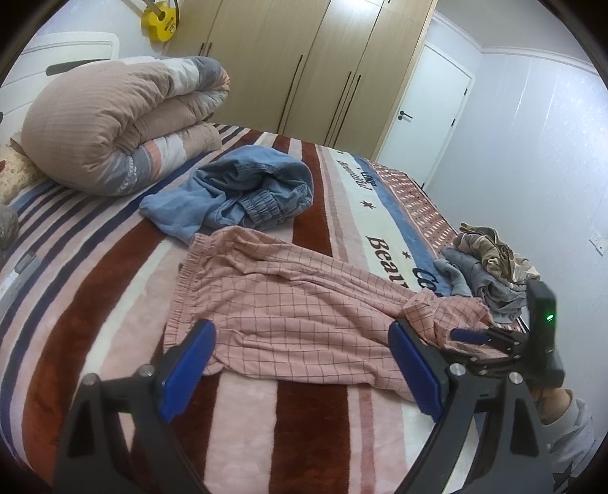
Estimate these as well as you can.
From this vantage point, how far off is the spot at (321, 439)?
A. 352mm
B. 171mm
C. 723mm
B.
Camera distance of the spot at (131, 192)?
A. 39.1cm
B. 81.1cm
A.
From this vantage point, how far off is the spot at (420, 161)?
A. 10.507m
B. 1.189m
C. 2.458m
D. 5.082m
C.
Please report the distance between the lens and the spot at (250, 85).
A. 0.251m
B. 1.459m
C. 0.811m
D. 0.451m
B.
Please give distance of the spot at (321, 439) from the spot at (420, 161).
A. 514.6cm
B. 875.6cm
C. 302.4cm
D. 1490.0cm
C.
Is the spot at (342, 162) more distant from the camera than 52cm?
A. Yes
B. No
A.
